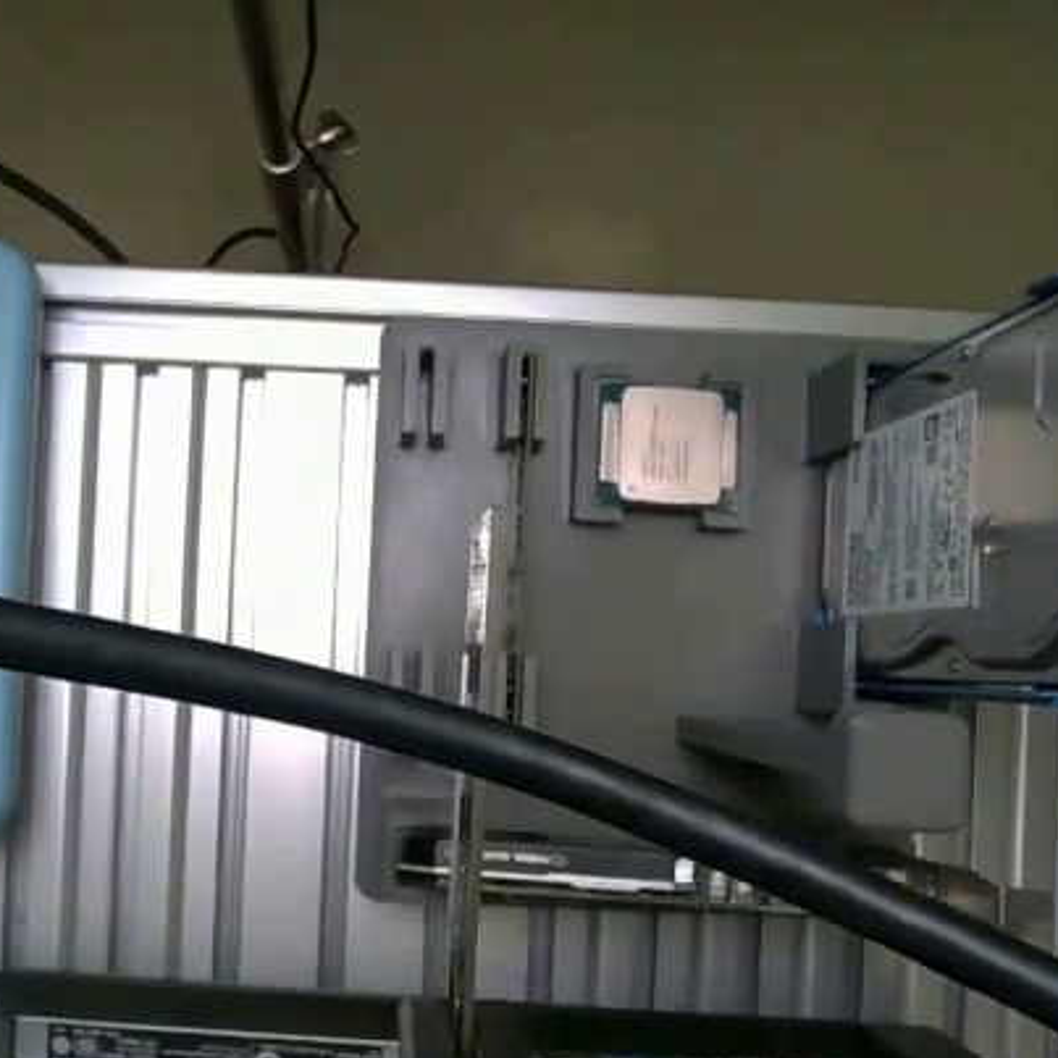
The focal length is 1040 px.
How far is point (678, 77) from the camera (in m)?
1.273
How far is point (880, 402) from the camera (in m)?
0.342
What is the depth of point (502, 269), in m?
1.254
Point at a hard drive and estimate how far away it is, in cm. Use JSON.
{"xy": [1001, 486], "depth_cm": 27.5}
